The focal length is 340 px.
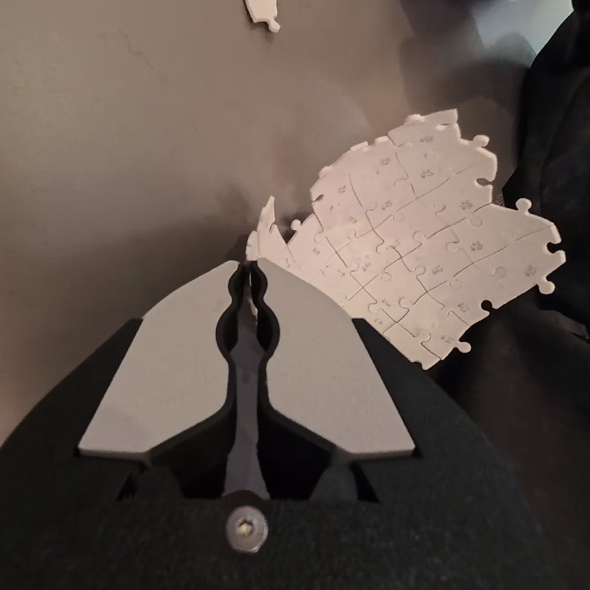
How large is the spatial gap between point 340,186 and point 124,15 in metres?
0.118

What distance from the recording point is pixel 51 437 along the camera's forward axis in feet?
0.196

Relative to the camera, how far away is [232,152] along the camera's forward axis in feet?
0.557

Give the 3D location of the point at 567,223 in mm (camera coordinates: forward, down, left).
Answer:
(324, -61, -226)

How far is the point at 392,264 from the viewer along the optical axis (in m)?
0.184

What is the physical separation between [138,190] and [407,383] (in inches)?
5.11

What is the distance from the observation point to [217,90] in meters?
0.162

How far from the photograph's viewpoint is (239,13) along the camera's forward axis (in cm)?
16.7

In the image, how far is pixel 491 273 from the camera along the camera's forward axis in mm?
176

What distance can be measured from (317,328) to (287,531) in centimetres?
5.1

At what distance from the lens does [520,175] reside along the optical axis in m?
0.340

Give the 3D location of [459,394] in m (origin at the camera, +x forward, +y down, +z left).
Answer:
(0.287, 0.076, -0.123)

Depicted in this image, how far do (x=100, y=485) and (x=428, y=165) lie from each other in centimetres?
16.8

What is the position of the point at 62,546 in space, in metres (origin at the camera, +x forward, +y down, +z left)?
(0.044, 0.034, 0.032)

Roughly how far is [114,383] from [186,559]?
0.040 m

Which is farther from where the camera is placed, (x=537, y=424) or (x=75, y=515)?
(x=537, y=424)

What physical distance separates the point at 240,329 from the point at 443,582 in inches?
5.55

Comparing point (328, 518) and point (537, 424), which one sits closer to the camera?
point (328, 518)

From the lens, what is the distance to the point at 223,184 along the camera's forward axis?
0.549 feet

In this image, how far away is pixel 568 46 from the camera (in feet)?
1.052
